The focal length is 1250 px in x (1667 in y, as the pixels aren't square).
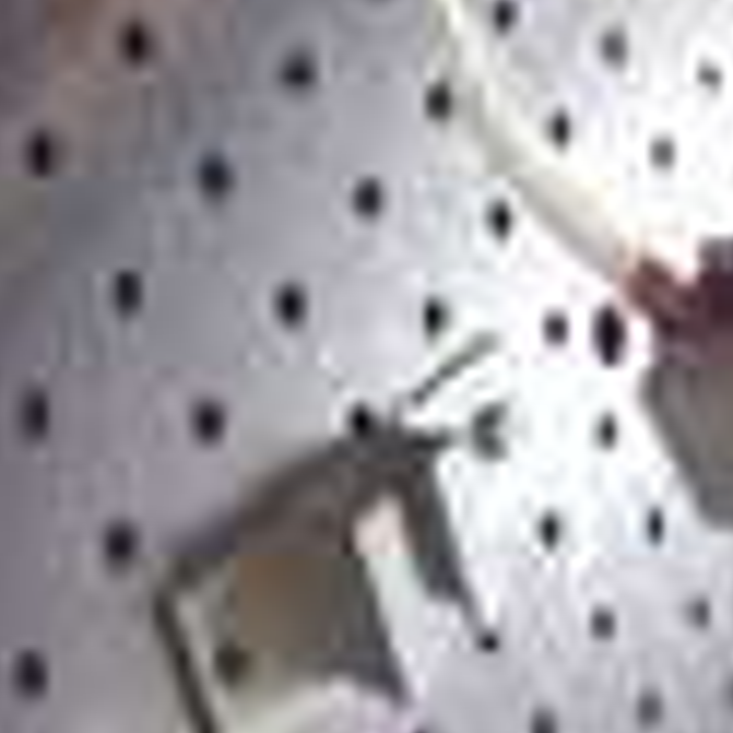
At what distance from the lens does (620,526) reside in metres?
0.298

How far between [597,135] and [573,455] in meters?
0.058

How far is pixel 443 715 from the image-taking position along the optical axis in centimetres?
27.0

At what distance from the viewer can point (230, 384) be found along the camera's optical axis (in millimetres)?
240

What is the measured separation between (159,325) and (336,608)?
53mm

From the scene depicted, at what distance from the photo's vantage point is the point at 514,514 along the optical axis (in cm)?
27.9

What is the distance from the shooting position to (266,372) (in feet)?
0.801

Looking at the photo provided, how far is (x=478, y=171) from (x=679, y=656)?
4.38 inches

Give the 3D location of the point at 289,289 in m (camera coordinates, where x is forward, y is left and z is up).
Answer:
(0.252, 0.016, 0.012)

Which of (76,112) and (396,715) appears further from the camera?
(396,715)

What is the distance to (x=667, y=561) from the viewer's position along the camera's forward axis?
308 millimetres

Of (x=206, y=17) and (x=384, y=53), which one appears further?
(x=384, y=53)

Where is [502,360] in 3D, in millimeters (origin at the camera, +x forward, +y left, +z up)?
(274, -30, 1)

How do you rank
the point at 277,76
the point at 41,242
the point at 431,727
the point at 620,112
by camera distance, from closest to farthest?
the point at 41,242 < the point at 277,76 < the point at 431,727 < the point at 620,112

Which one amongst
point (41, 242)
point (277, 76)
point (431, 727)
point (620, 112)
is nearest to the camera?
point (41, 242)

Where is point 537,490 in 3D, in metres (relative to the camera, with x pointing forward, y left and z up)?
(0.283, -0.039, -0.021)

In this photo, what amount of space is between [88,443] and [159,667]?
0.116ft

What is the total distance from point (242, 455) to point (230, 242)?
0.031 meters

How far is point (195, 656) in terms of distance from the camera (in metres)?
0.231

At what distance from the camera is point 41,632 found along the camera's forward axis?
21.9cm

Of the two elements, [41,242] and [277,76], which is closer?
[41,242]

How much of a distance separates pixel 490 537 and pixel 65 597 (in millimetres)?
82

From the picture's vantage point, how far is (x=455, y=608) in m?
0.270
